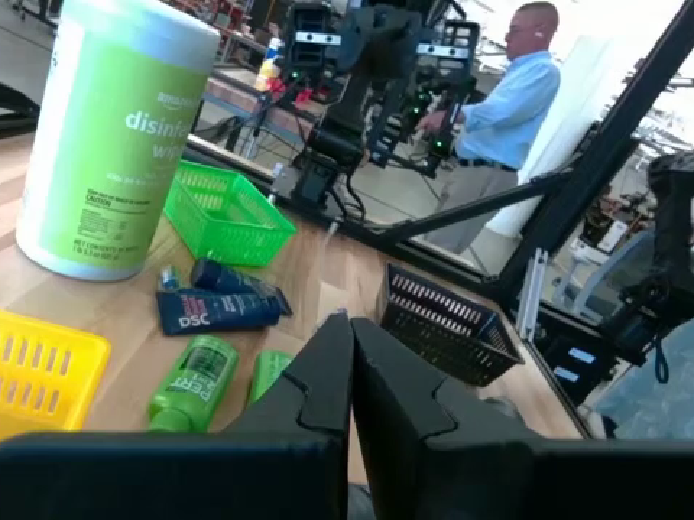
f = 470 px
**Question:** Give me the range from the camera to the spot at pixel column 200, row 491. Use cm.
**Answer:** ~3.4 cm

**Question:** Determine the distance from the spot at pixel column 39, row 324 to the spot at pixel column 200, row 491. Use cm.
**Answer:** ~24.7 cm

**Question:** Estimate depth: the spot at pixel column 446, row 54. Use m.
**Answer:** ~0.465 m

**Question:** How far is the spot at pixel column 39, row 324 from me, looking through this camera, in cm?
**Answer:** ~22.9 cm

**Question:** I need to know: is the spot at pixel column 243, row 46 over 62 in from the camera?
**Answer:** yep

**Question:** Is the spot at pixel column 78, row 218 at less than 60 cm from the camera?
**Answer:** yep

